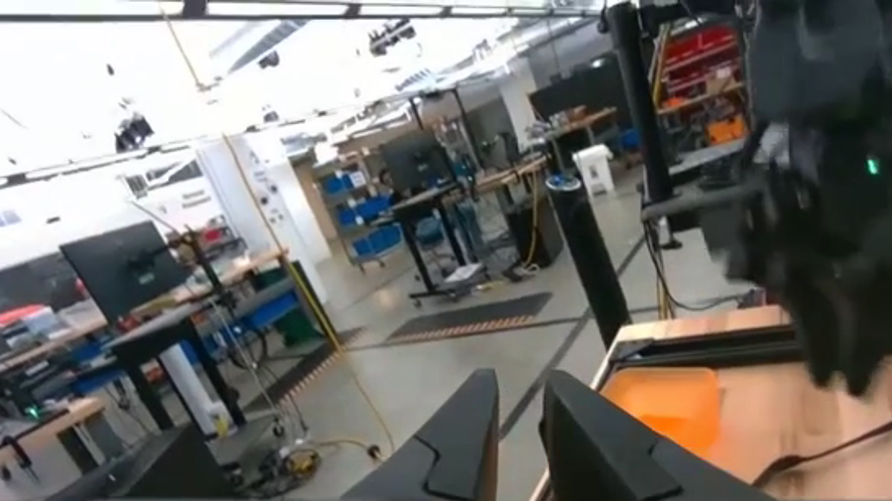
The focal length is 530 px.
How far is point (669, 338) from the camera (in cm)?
81.3
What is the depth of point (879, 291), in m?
0.296
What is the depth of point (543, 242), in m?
4.604
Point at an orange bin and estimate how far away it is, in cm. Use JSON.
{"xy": [667, 394], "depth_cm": 66.2}
